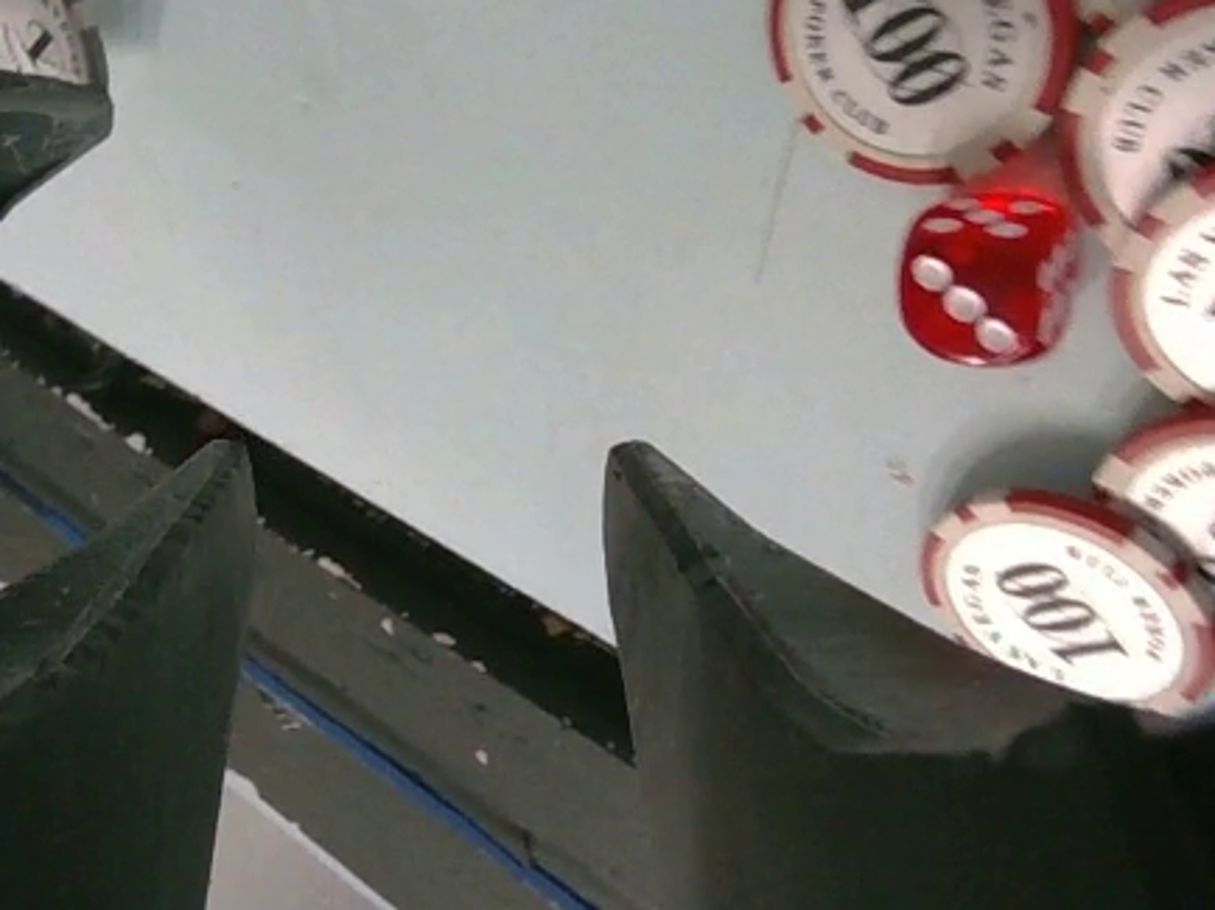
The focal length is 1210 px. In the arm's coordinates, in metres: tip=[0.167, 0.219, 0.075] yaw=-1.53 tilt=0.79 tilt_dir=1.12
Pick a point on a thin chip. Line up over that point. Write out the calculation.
Thin chip: pixel (919, 4)
Going straight down, the gripper lands at: (709, 258)
Error right in the picture ≈ 0.027 m
Error up in the picture ≈ 0.047 m
Picture right, in the arm's axes = (cos(yaw), sin(yaw)) = (cos(-1.53), sin(-1.53)) = (0.041, -0.999)
Picture up, in the arm's axes = (-sin(yaw), cos(yaw)) = (0.999, 0.041)
Move = error right × picture right + error up × picture up = 0.027 × (0.041, -0.999) + 0.047 × (0.999, 0.041) = (0.048, -0.025) m
Goal = tip + move = (0.167, 0.219) + (0.048, -0.025) = (0.215, 0.194) m
Distance to move = √(0.048² + (-0.025)²) = 0.054 m
Lined up to begin with (within 0.02 m)? 0.054 ≥ 0.02, so no
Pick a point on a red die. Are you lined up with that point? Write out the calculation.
Red die: pixel (992, 242)
Going straight down, the gripper lands at: (709, 258)
Error right in the picture ≈ 0.045 m
Error up in the picture ≈ 0.023 m
Picture right, in the arm's axes = (cos(yaw), sin(yaw)) = (cos(-1.53), sin(-1.53)) = (0.041, -0.999)
Picture up, in the arm's axes = (-sin(yaw), cos(yaw)) = (0.999, 0.041)
Move = error right × picture right + error up × picture up = 0.045 × (0.041, -0.999) + 0.023 × (0.999, 0.041) = (0.025, -0.044) m
Goal = tip + move = (0.167, 0.219) + (0.025, -0.044) = (0.192, 0.175) m
Distance to move = √(0.025² + (-0.044)²) = 0.051 m
Lined up (within 0.02 m)? 0.051 ≥ 0.02, so no
